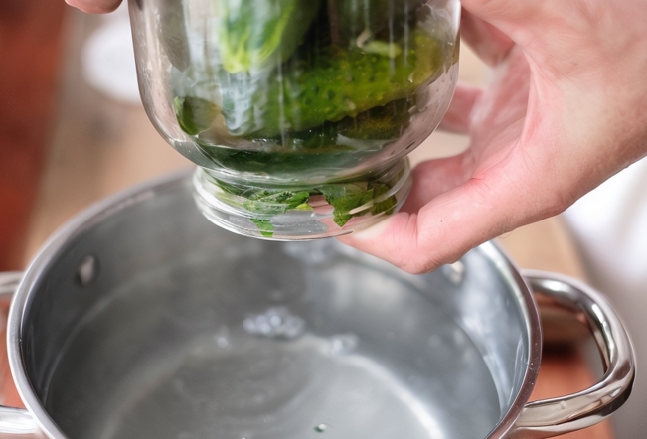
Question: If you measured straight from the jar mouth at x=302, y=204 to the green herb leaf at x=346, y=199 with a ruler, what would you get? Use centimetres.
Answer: Close to 1.7 cm.

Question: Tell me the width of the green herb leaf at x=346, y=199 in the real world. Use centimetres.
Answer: 1.7 cm

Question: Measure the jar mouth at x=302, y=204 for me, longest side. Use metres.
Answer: Around 0.082 m, longest side.

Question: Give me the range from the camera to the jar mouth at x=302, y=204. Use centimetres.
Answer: Somewhere near 40.5 cm.

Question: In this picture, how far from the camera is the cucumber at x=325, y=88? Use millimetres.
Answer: It's 363 mm away.

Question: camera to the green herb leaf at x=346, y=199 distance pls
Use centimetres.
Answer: Roughly 40.7 cm.

